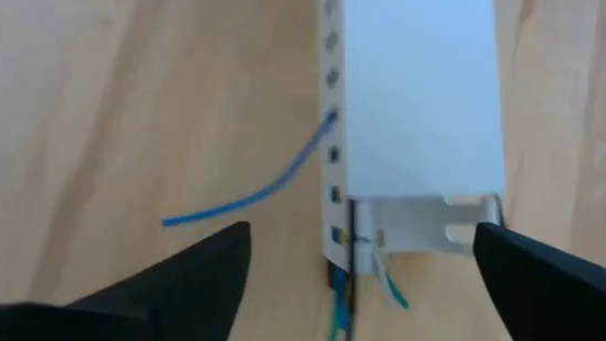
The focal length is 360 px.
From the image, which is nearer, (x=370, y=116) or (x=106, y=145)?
(x=370, y=116)

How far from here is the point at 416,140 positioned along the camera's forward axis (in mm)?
112

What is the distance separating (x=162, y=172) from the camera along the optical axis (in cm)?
15.2

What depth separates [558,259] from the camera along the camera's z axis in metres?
0.072

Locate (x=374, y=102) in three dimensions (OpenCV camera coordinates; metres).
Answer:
(0.023, -0.021, 0.112)

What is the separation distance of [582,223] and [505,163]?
0.055 m

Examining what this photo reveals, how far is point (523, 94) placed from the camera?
0.183 metres

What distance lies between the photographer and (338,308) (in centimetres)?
15.7

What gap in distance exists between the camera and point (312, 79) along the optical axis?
0.542 feet

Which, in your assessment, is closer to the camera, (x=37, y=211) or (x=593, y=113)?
(x=37, y=211)

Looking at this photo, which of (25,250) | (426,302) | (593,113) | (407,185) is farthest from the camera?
(593,113)

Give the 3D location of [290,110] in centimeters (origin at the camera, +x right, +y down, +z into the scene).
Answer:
(-0.5, -2.7, 16.3)

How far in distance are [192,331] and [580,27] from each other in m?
0.244

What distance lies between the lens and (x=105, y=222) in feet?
0.483

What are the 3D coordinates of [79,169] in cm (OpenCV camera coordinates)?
(-9.0, 0.0, 14.7)

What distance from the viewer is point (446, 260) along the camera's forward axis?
16.7cm

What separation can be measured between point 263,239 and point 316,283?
0.031 meters

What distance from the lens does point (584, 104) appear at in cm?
18.9

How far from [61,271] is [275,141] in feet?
0.327

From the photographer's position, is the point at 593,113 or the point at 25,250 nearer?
the point at 25,250

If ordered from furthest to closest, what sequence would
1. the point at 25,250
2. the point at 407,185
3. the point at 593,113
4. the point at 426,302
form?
the point at 593,113 > the point at 426,302 > the point at 25,250 > the point at 407,185

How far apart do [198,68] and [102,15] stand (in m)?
0.045

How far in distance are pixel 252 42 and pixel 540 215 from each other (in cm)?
16.9
